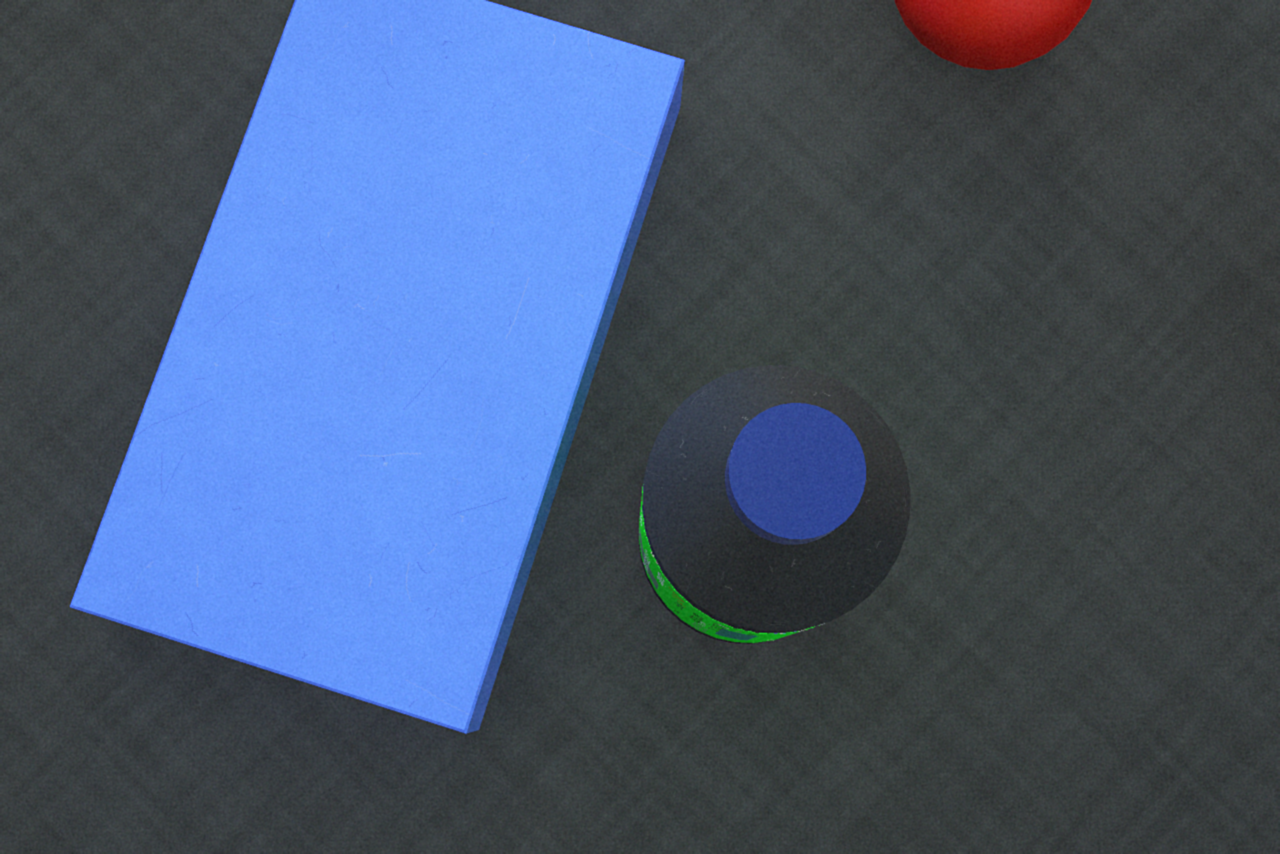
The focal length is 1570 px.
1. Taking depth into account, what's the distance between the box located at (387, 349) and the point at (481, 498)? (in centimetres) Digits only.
5.2
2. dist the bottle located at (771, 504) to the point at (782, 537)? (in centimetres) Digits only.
0.8
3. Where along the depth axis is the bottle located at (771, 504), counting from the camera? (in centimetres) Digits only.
34.0
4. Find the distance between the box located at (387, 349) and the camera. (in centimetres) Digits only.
45.9
